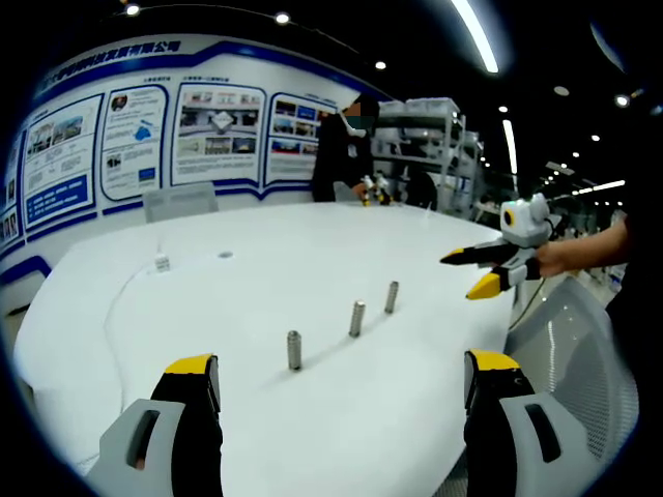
**Question:** Say which is nearer to the lens: the spot at (278, 318) or the spot at (229, 220).
**Answer:** The spot at (278, 318)

**Question:** What's the depth of the spot at (299, 223) in this frame?
**Answer:** Approximately 87.0 cm

**Question:** Give the 3D distance separating the spot at (299, 223) and the spot at (370, 90).
**Answer:** Approximately 304.3 cm

**Question:** What depth does the camera see the spot at (179, 224) at?
**Answer:** Approximately 74.6 cm

**Question:** Measure how far the spot at (467, 284) and the spot at (229, 220) are from each other.
**Answer:** Approximately 88.4 cm

**Question:** Please tell me the depth of the spot at (467, 284) as seen from the camera.
**Answer:** Approximately 48.4 cm

